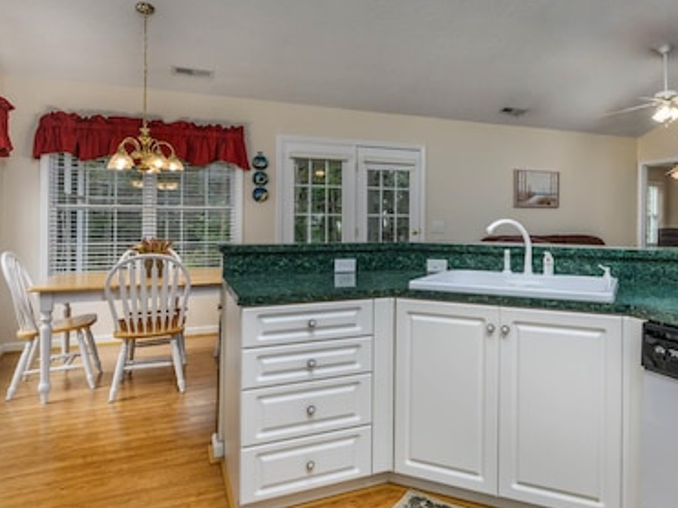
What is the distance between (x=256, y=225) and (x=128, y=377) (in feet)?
6.05

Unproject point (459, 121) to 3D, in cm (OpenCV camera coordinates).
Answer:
(148, -162, 582)

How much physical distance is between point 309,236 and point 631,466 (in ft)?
13.8

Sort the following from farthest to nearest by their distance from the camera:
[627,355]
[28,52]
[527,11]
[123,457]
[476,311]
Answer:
[28,52] → [527,11] → [123,457] → [476,311] → [627,355]

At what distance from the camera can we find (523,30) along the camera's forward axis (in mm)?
3965

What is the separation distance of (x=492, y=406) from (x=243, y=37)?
3.49 meters

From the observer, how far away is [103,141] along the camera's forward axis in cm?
481

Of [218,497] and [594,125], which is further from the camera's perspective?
[594,125]

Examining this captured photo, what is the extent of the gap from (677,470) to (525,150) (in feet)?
17.3

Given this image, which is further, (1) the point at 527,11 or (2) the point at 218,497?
(1) the point at 527,11

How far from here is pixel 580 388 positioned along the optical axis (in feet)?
5.61

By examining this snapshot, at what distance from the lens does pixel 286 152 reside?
210 inches

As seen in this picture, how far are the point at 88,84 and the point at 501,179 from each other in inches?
176

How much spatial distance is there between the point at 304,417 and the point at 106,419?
5.58 feet

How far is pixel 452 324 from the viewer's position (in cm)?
197

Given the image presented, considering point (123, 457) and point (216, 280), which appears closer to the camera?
point (123, 457)

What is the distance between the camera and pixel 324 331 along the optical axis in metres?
2.07

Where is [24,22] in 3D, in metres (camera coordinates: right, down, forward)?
(-2.24, -1.71, 4.02)

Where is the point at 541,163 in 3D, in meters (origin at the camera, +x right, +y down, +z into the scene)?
(2.70, -1.20, 6.19)

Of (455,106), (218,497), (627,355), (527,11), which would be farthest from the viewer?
(455,106)

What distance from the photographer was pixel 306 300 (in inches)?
79.5

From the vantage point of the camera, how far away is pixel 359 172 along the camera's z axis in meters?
5.58

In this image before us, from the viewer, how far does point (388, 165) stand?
5695 millimetres
